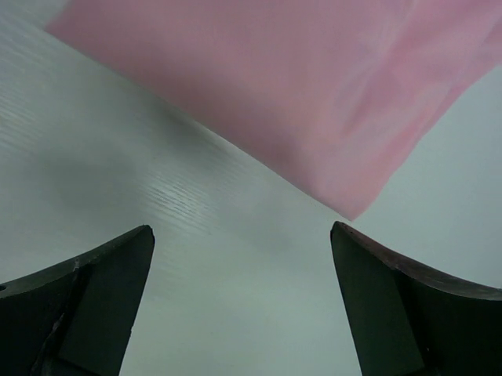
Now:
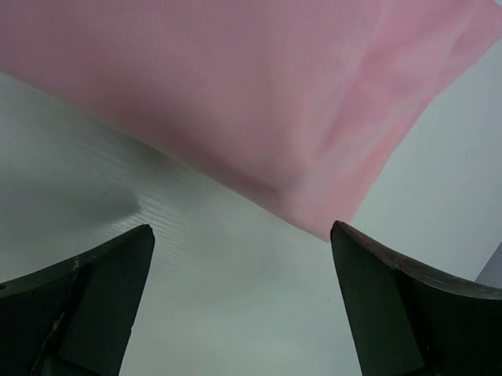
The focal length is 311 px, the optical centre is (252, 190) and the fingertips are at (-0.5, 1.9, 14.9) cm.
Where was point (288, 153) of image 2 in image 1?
[313, 132]
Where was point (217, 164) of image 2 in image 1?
[248, 139]
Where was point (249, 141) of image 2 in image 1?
[277, 119]
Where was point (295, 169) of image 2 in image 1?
[319, 147]
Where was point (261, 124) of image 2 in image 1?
[289, 103]
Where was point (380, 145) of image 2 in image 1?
[406, 129]
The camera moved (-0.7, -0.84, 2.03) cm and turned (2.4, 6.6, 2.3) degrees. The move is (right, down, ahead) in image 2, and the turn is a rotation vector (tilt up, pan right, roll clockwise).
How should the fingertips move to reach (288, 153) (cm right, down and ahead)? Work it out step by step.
Same point in image 1: (313, 132)
Lens distortion: small
Corrected for the turn = (313, 132) rotated by (-2.4, -6.6, -2.3) degrees = (274, 145)
Shift in x = 274 − 288 = -14 px
Pixels from centre = 274 − 252 = 22 px
Depth = (focal length × move right − pixels from centre × move ahead) ÷ shift = (311 × (-0.7) − 22 × 2.03) ÷ (-14) = (-217.7 − 44.66) ÷ (-14) = -262.36 ÷ (-14) = 18.7 cm
Right of the camera = (x − centre x) × depth ÷ focal length = (288 − 252) × 18.7 ÷ 311 = 2.2 cm
Down from the camera = (y − centre y) × depth ÷ focal length = (153 − 190) × 18.7 ÷ 311 = -2.2 cm
From the fingertips = (right, down, depth) − fingertips = (2.2, -2.2, 18.7) − (-0.5, 1.9, 14.9) = (2.7, -4.1, 3.8) cm
Between the fingers? no
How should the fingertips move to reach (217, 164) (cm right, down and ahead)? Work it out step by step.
Same point in image 1: (248, 139)
Lens distortion: small, but the parallax is too slight for a reliable depth
Depth by eye ≈ 17.3 cm
Right of the camera = (x − centre x) × depth ÷ focal length = (217 − 252) × 17.3 ÷ 311 = -1.9 cm
Down from the camera = (y − centre y) × depth ÷ focal length = (164 − 190) × 17.3 ÷ 311 = -1.4 cm
From the fingertips = (right, down, depth) − fingertips = (-1.9, -1.4, 17.3) − (-0.5, 1.9, 14.9) = (-1.4, -3.3, 2.4) cm
Between the fingers? no
